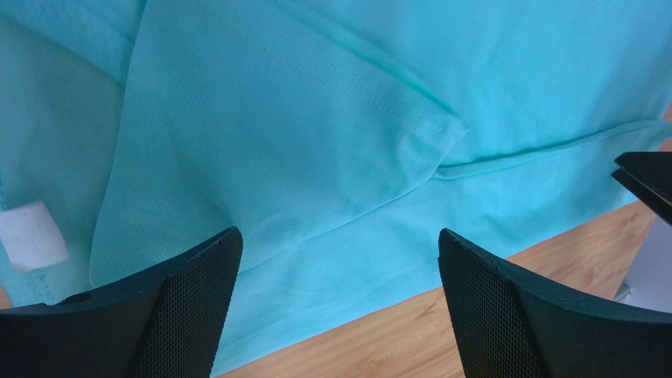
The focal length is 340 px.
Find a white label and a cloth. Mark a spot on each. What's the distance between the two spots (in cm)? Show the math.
White label: at (31, 238), depth ≈ 12.2 cm
Cloth: at (306, 103), depth ≈ 16.9 cm
Gap across the image ≈ 11.3 cm
Depth gap = 16.9 - 12.2 = 4.7 cm
Distance = √(gap across the image² + depth gap²) = √(11.3² + 4.7²) = 12.2 cm
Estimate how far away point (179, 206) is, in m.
0.158
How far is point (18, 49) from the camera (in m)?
0.110
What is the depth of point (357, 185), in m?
0.206
